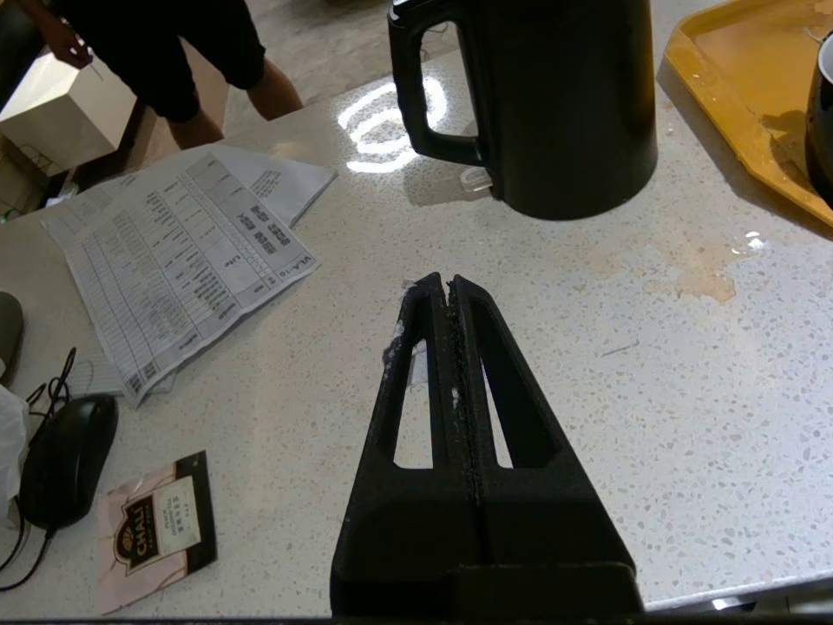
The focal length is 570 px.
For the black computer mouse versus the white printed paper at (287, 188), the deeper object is the white printed paper.
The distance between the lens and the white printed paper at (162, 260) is 59 cm.
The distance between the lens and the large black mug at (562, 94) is 38 cm.
